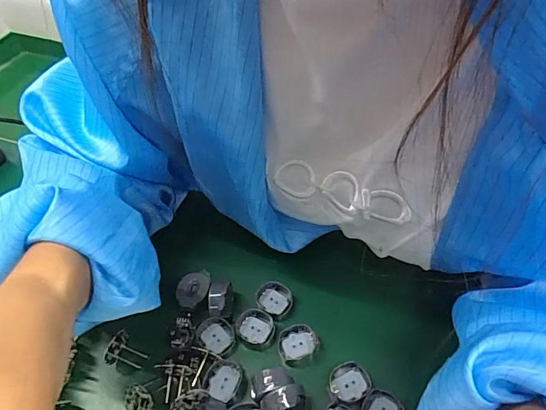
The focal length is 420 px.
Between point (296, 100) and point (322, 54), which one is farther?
point (296, 100)

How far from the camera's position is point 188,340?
318 millimetres

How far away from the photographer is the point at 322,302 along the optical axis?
334 millimetres

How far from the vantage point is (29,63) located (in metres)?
2.197

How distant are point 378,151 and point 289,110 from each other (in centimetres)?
5.2

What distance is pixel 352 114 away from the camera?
206 mm

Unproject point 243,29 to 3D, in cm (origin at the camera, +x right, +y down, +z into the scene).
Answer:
(-1.3, -8.2, 19.8)

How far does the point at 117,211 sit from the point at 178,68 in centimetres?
8.7

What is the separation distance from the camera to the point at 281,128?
23.4 cm

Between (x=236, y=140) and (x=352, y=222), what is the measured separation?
0.085 m

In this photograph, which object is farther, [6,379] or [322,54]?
[322,54]

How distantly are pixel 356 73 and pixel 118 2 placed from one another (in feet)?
0.462

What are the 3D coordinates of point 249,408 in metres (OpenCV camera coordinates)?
(-0.015, 0.133, 0.279)

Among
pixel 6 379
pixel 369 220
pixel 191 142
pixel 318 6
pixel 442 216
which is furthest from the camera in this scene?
pixel 191 142

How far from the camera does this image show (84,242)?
0.215 meters

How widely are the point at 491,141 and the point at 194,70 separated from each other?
0.150 metres

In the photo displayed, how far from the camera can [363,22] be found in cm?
16.6

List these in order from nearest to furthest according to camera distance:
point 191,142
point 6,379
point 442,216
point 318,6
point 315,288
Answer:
point 6,379, point 318,6, point 442,216, point 191,142, point 315,288

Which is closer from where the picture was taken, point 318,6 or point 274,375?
point 318,6

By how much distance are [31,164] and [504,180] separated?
300 millimetres

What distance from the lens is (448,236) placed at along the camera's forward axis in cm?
22.1

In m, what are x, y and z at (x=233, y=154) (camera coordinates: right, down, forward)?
(-0.023, -0.030, 0.252)

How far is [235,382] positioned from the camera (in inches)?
11.43
